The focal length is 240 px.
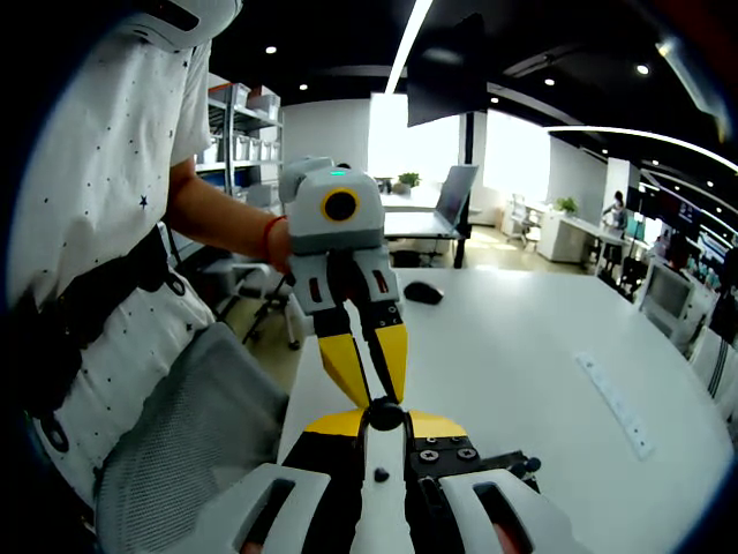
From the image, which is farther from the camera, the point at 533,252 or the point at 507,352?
the point at 533,252

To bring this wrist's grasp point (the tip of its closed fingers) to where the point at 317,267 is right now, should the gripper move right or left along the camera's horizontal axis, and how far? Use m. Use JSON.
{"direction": "left", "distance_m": 0.052}

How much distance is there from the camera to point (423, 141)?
3592 millimetres

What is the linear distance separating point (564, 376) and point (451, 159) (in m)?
4.364

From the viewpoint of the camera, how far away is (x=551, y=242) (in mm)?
3122

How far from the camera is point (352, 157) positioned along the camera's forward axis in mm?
3659

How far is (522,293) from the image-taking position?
0.648 meters

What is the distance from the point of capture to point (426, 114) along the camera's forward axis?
0.767 meters

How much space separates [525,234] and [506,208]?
640 mm

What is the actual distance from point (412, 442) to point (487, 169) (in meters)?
5.012

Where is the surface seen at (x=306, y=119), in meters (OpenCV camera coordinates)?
(-1.262, -2.995, 3.236)

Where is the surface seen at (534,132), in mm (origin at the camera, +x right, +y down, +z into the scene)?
(3176, -3369, 3454)

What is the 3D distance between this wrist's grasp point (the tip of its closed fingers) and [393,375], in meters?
0.023

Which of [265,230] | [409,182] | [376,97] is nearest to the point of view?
[265,230]

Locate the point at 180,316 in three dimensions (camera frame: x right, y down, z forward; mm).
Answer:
(-221, 23, 203)

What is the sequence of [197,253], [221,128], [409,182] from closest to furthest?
[221,128], [197,253], [409,182]

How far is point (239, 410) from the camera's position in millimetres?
265

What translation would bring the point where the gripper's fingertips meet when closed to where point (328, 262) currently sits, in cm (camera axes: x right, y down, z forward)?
(-4.5, -8.8, 6.4)

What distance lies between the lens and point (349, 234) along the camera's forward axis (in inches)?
7.48

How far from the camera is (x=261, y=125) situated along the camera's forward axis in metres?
2.064

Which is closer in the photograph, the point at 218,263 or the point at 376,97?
the point at 218,263

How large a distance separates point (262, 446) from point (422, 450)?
307 mm

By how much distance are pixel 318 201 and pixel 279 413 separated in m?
0.314

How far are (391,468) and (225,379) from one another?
241 mm

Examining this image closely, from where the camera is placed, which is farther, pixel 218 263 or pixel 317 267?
pixel 218 263

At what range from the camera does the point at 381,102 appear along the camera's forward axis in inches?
125.96

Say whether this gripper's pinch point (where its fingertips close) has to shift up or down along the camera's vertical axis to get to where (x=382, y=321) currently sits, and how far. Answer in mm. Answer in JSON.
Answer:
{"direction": "up", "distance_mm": 44}
